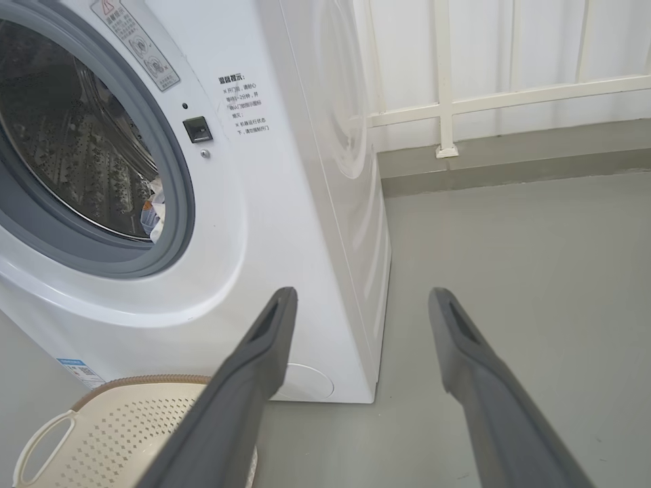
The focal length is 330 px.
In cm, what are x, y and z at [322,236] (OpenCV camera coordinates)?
(-0.3, -0.7, 33.4)

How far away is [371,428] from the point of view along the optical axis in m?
0.50

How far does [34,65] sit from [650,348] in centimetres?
105.0

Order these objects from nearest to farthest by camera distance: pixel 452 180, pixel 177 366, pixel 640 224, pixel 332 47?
pixel 332 47, pixel 177 366, pixel 640 224, pixel 452 180

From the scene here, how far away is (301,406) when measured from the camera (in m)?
0.56

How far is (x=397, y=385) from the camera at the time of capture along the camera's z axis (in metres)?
0.54

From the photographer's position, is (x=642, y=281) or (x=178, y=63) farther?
(x=642, y=281)

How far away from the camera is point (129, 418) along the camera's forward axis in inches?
21.80

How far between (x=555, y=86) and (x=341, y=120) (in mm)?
860

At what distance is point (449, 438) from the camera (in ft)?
1.49

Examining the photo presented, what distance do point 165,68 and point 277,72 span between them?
0.331 feet

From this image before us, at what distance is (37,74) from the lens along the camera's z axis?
0.53 metres

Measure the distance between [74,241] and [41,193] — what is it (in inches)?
3.44

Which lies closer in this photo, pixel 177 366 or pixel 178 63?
pixel 178 63

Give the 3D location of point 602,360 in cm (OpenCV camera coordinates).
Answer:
(43.0, 18.2, 48.0)

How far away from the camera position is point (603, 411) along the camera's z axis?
42.3 centimetres

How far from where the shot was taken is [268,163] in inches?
11.67

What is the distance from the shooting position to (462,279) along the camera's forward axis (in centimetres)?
71.0

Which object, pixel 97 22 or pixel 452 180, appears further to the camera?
pixel 452 180

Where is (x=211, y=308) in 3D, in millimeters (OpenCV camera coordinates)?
(-145, 83, 440)

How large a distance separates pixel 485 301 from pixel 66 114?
2.763 ft

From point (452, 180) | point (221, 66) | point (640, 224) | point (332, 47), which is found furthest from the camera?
point (452, 180)

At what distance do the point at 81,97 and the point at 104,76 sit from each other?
1.417 ft
